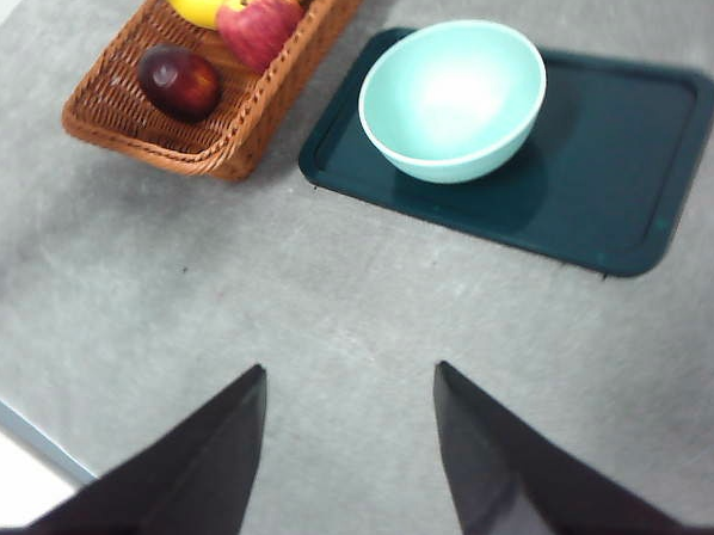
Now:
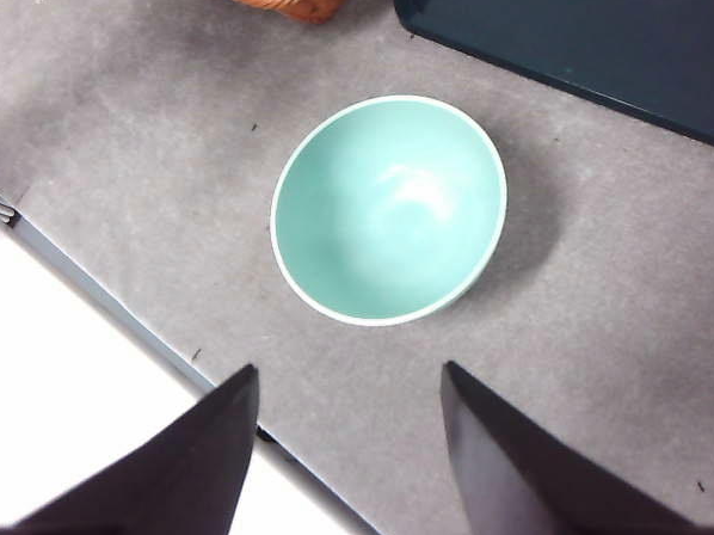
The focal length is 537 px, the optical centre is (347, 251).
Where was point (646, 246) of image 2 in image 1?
[513, 344]
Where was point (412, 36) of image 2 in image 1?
[315, 187]
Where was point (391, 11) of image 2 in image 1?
[297, 169]
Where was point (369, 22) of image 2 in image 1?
[280, 177]
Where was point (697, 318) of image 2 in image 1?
[560, 401]
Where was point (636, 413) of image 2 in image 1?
hidden
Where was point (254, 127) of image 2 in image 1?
[185, 269]
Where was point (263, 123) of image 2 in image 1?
[192, 266]
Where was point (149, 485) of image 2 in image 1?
on the gripper
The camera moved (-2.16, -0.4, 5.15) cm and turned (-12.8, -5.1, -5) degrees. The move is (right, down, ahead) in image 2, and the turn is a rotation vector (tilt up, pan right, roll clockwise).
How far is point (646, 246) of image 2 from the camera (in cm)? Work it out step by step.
In image 1: (513, 344)
Lens distortion: small
Without the rotation = (513, 344) rotated by (12.8, 5.1, 5) degrees = (560, 241)
Disparity in x = 560 - 646 = -86 px
Pixels from centre = 560 - 347 = 213 px
Depth = (focal length · move right - pixels from centre · move ahead) / disparity = (537 · (-2.16) - 213 · 5.15) / (-86) = (-1159.92 - 1096.95) / (-86) = -2256.87 / (-86) = 26.2 cm
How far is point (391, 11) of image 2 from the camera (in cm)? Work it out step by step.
In image 1: (297, 169)
Lens distortion: small
Without the rotation = (297, 169) rotated by (12.8, 5.1, 5) degrees = (357, 38)
Disparity in x = 357 - 391 = -34 px
Pixels from centre = 357 - 347 = 10 px
Depth = (focal length · move right - pixels from centre · move ahead) / disparity = (537 · (-2.16) - 10 · 5.15) / (-34) = (-1159.92 - 51.5) / (-34) = -1211.42 / (-34) = 35.6 cm
